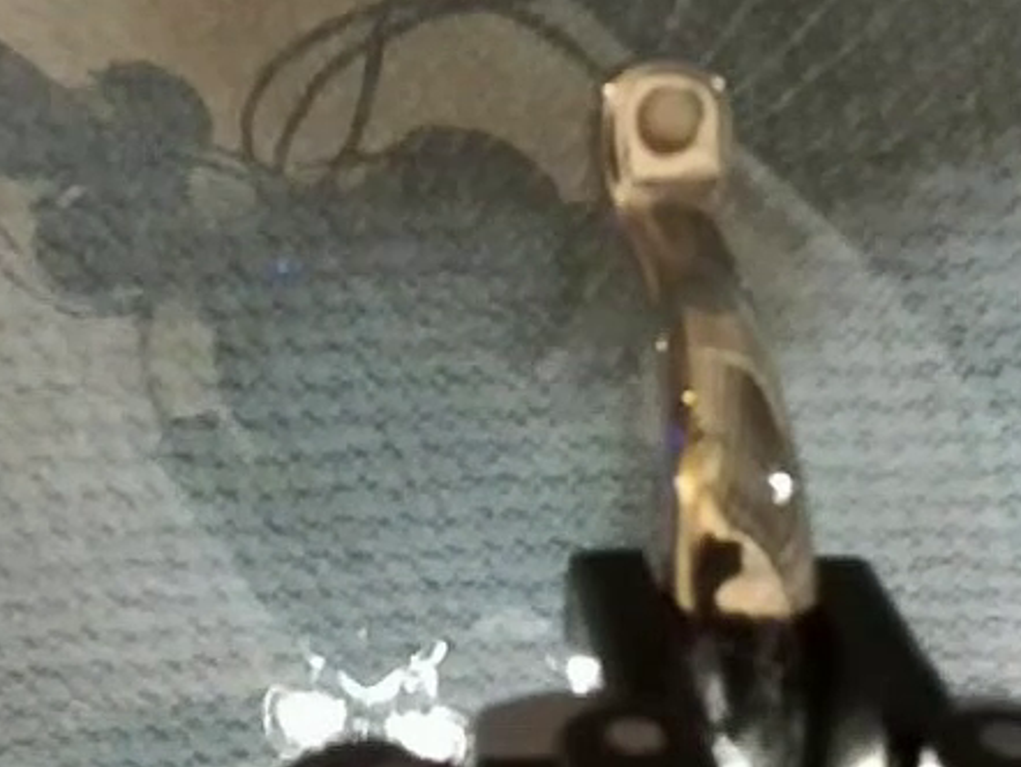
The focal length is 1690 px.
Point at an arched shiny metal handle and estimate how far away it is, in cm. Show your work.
Pixel: (733, 509)
Edges: (664, 471), (792, 454)
Apparent size = √((792 − 664)² + (471 − 454)²) = 129 px
Actual size ≈ 1.2 cm
Depth = focal length × actual size / apparent size = 1690 × 1.2 / 129 = 15.7 cm
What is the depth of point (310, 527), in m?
0.227
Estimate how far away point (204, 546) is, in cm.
22.6
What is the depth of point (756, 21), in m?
0.215
